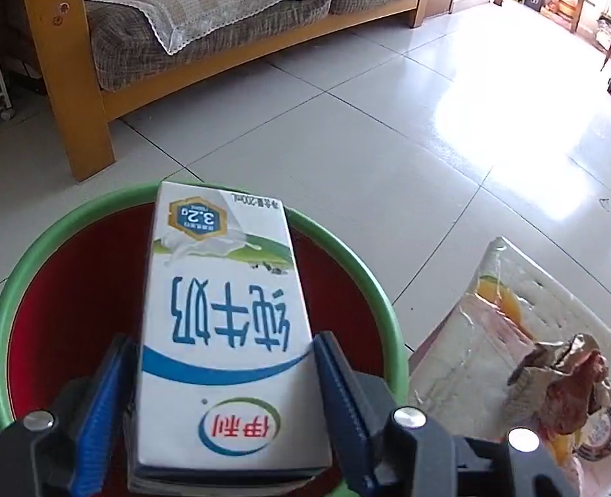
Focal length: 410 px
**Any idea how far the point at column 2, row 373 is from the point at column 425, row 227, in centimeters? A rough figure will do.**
About 93 cm.

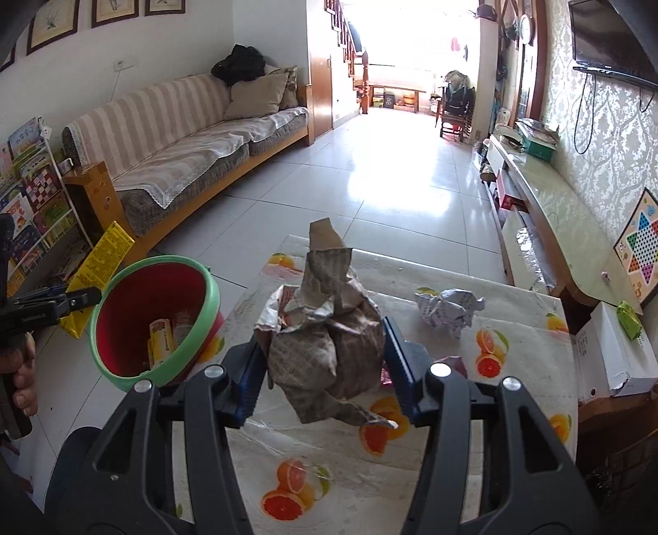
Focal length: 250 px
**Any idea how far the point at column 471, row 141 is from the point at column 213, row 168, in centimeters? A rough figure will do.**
About 280 cm.

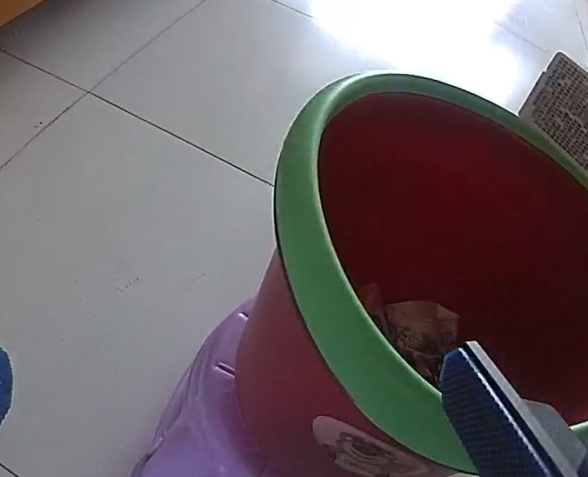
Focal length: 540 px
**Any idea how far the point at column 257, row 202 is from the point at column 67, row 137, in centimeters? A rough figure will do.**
About 33 cm.

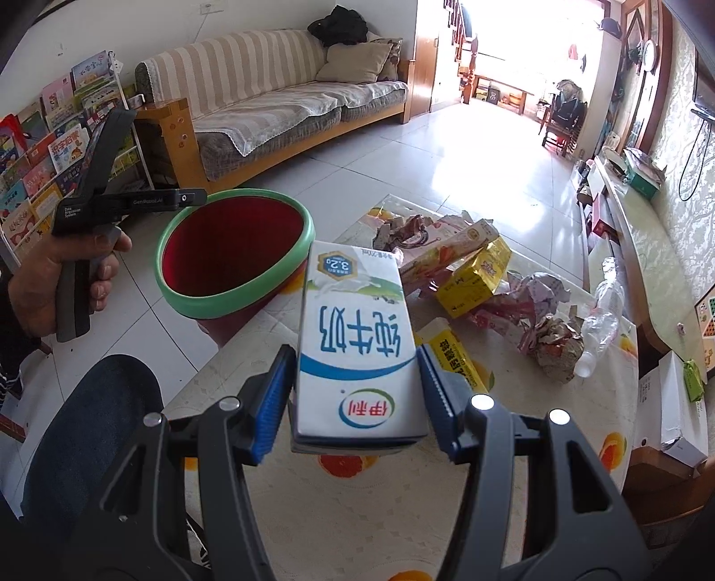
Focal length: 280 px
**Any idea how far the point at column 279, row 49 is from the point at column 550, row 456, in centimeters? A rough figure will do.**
About 206 cm.

